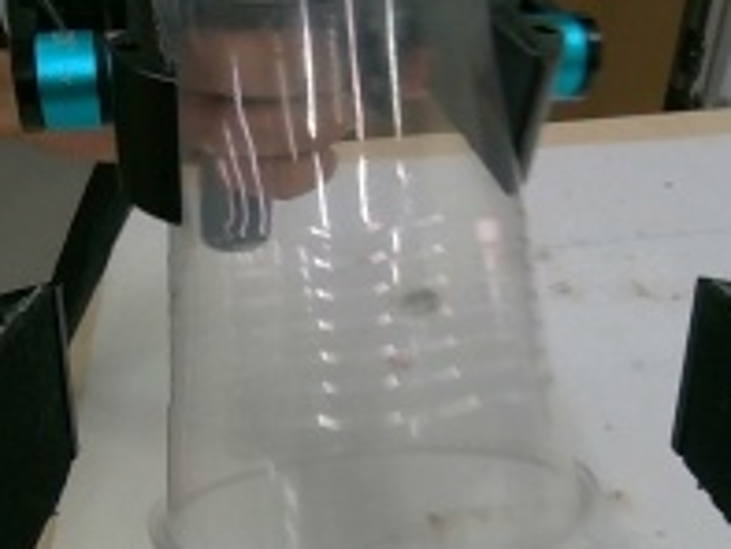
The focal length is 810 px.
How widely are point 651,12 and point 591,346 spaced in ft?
5.796

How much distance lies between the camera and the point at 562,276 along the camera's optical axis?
1.447ft

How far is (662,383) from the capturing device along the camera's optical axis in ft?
1.198

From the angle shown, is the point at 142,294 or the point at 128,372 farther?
the point at 142,294

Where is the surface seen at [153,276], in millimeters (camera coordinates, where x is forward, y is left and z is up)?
(442, 119, -1)

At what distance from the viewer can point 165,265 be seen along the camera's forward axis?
45.4 centimetres

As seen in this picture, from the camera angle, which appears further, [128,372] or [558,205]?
[558,205]

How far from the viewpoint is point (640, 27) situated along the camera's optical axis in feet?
6.406

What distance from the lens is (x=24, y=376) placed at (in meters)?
0.085

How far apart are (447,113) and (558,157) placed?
0.478 m

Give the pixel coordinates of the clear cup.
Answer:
(346, 202)

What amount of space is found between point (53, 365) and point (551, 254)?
393mm

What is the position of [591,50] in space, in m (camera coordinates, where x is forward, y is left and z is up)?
(0.147, -0.039, 0.039)

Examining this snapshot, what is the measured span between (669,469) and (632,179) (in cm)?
26.3

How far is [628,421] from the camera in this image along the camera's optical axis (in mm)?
345

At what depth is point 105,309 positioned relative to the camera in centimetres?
41.4

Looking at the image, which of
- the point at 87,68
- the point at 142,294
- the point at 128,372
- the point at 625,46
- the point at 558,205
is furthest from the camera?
the point at 625,46

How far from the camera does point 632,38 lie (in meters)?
1.964
